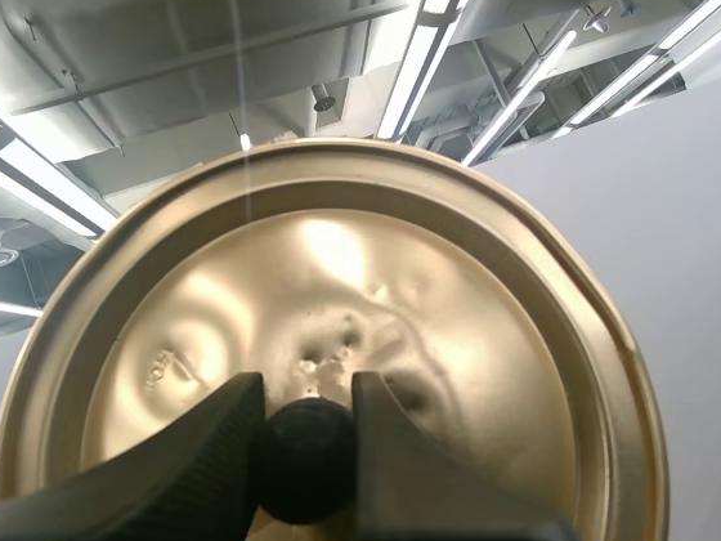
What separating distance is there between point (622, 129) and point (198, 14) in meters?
1.395

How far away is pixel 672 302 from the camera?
54.8 centimetres

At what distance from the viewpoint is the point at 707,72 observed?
262.3cm

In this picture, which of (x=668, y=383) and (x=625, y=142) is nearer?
(x=668, y=383)

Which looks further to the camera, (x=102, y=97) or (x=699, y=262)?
(x=102, y=97)

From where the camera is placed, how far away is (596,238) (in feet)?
1.893

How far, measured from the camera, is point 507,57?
2.838m

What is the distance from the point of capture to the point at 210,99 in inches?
76.69

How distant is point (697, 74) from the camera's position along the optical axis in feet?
8.766

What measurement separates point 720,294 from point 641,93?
2970mm

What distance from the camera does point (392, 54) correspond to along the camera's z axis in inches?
79.67

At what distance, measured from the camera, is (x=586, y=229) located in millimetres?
581

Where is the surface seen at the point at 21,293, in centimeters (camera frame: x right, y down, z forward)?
(-169.8, 11.3, 248.8)

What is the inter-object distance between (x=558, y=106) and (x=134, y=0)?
2.900 m

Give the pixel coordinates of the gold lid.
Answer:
(366, 295)

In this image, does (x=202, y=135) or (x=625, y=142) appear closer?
(x=625, y=142)

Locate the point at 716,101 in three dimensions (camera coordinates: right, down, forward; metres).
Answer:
(0.459, -0.219, 0.640)

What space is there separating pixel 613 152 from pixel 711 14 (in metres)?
2.534
